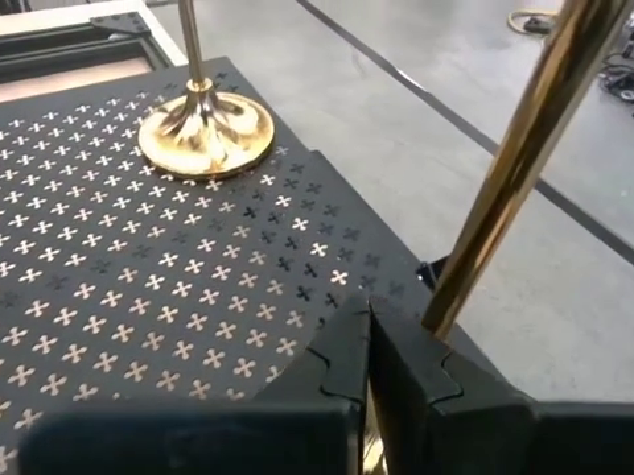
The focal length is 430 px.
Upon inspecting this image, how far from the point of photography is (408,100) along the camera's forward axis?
2069mm

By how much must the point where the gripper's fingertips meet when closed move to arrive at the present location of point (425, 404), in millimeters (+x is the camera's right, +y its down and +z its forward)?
(2, 3, -51)

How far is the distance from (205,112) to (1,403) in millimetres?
135

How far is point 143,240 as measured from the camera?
0.173 metres

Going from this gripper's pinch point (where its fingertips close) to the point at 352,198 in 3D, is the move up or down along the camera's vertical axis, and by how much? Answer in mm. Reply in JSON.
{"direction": "up", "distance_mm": 37}

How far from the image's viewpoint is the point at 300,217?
0.611ft

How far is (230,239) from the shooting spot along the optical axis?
0.177 metres

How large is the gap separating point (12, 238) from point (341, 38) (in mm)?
2540

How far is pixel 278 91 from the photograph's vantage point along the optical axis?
204.6 centimetres

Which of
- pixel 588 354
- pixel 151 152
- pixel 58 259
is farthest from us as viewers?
pixel 588 354

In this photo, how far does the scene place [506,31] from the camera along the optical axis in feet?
8.733

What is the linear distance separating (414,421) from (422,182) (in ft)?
5.547

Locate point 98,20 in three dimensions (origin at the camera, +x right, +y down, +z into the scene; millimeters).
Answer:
(-272, -271, 540)

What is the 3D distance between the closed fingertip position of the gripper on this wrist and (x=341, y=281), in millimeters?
58

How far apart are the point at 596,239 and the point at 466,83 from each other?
1.071 metres

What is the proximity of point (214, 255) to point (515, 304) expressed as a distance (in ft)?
4.496

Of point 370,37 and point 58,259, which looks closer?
point 58,259

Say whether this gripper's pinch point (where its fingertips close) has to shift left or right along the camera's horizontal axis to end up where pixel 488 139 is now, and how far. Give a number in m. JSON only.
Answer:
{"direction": "right", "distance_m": 0.753}

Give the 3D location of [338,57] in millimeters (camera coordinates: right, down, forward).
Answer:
(117, -961, 2295)

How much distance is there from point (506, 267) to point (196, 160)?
1432 mm

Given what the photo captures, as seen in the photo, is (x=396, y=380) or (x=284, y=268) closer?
(x=396, y=380)

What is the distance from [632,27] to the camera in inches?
97.52

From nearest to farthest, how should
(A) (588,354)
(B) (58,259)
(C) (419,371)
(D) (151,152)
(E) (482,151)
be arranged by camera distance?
(C) (419,371) < (B) (58,259) < (D) (151,152) < (A) (588,354) < (E) (482,151)

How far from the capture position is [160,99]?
9.44 inches

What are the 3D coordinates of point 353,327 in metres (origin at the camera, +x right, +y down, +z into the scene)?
(0.007, 0.017, 0.082)

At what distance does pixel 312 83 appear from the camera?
83.04 inches

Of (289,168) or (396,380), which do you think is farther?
(289,168)
